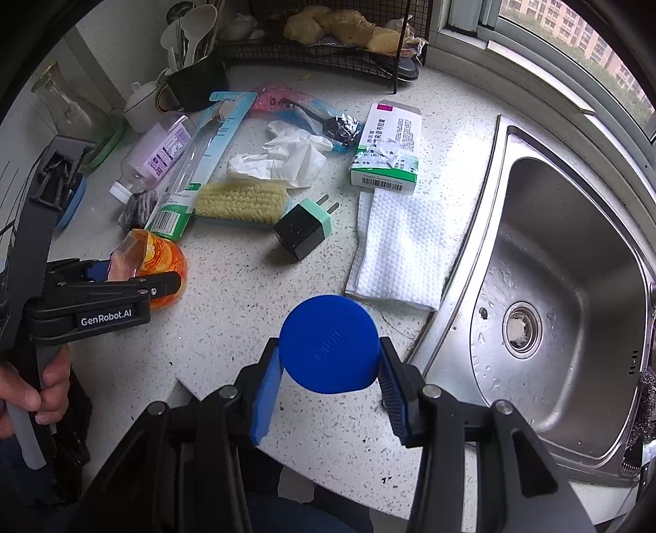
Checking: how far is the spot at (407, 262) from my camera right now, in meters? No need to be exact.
Around 0.18 meters.
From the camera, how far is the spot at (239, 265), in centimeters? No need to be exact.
Around 20 centimeters.
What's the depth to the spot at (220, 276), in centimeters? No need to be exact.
Around 20 centimeters.
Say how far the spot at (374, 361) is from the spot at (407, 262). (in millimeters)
Around 103 millimeters.
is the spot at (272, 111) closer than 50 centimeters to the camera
Yes.
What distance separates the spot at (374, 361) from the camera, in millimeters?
Around 98 millimeters.
